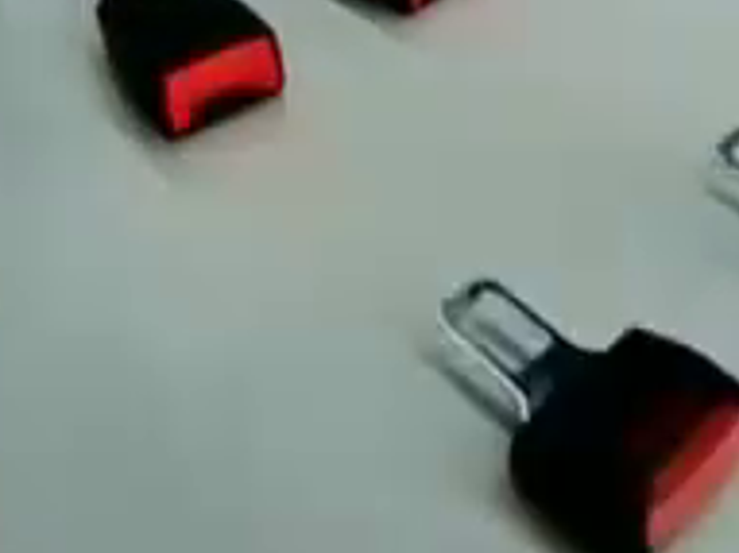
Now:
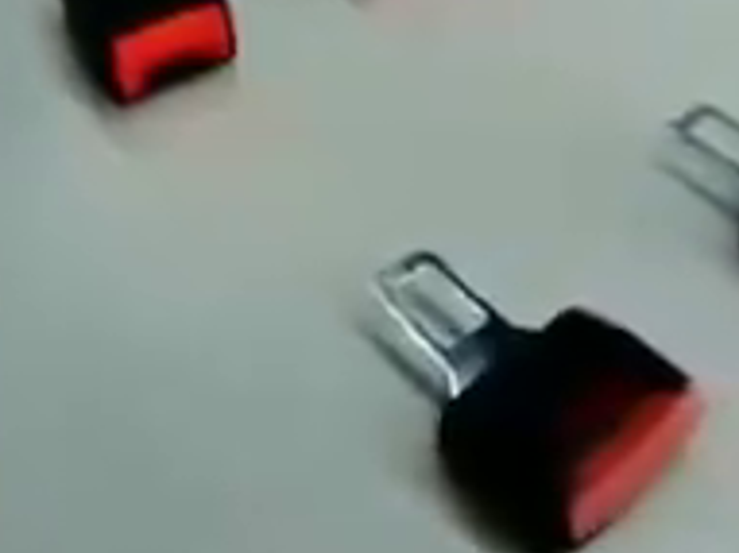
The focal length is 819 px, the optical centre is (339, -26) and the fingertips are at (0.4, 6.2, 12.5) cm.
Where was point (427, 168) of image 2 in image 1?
[478, 192]
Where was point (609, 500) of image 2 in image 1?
[677, 514]
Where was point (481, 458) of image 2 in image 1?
[552, 478]
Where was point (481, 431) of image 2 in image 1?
[551, 452]
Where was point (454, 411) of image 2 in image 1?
[525, 434]
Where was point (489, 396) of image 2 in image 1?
[557, 417]
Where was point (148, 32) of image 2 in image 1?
[197, 67]
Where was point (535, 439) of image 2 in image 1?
[606, 458]
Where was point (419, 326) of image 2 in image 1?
[487, 352]
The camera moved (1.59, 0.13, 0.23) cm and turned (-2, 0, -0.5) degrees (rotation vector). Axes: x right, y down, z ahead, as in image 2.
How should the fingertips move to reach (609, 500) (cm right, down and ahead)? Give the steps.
Match in image 1: (677, 514)
Lens distortion: too large to triangulate
Depth ≈ 13.9 cm
Right of the camera ≈ 5.7 cm
Down from the camera ≈ 11.1 cm
Offset = (right, down, depth) − fingertips = (5.7, 11.1, 13.9) − (0.4, 6.2, 12.5) = (5.3, 4.9, 1.4) cm
Between the fingers? no
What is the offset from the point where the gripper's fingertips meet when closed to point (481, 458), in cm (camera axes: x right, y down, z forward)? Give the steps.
Match in image 1: (552, 478)
Lens distortion: too large to triangulate
Depth ≈ 15.5 cm
Right of the camera ≈ 3.1 cm
Down from the camera ≈ 10.6 cm
Offset = (right, down, depth) − fingertips = (3.1, 10.6, 15.5) − (0.4, 6.2, 12.5) = (2.7, 4.4, 3.0) cm
Between the fingers? no
